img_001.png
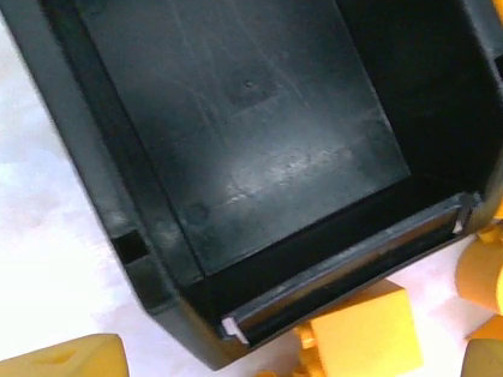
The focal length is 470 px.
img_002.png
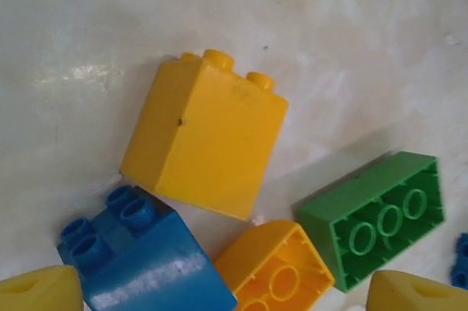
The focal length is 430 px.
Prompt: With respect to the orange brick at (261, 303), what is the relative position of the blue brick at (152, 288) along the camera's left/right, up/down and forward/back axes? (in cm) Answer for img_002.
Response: left by 3.2 cm, then up by 1.7 cm, then back by 3.2 cm

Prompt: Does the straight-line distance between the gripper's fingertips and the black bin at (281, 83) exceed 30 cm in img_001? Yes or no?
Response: no

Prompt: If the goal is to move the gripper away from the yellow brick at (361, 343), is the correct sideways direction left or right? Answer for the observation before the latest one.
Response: left

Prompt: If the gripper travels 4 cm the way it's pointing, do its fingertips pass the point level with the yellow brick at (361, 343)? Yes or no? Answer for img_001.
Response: no

